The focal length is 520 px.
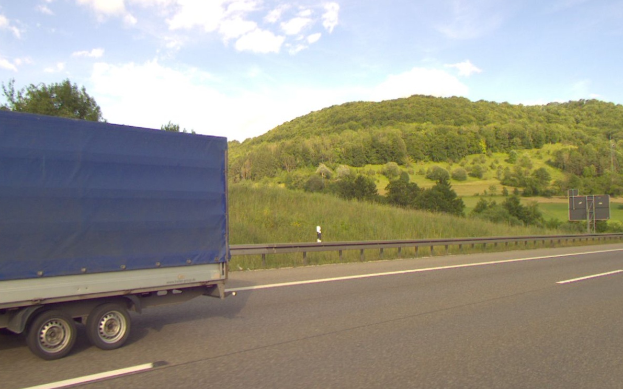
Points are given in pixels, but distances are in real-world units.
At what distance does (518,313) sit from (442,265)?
28.8 ft

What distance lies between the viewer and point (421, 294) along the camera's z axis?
1065 cm

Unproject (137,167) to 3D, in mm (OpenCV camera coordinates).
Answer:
(-2039, -319, 5879)

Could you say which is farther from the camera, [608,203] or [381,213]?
[608,203]

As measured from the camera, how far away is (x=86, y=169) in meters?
5.38

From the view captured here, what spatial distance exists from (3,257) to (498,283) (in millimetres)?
11048

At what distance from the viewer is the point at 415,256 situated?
21.3 metres

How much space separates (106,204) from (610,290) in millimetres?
10815

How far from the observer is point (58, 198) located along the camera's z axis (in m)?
5.12

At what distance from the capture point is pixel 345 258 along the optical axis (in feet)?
64.5

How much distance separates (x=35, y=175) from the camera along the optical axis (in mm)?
4943

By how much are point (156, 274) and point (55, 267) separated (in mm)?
1252

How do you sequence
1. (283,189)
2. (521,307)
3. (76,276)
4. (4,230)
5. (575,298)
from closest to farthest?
(4,230) < (76,276) < (521,307) < (575,298) < (283,189)

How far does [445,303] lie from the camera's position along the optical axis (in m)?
9.61

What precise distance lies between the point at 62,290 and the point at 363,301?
5.68 metres

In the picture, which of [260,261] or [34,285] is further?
[260,261]

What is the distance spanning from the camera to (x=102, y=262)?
5448 mm

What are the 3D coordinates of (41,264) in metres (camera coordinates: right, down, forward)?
(-2.76, 0.69, 4.95)

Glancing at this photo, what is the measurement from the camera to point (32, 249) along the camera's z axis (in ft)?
16.0

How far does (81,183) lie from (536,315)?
7093 millimetres

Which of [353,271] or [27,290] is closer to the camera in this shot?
[27,290]

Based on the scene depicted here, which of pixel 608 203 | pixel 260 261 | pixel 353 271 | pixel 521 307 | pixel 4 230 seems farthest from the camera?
pixel 608 203

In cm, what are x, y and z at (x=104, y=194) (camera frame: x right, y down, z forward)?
(-230, -1, 553)
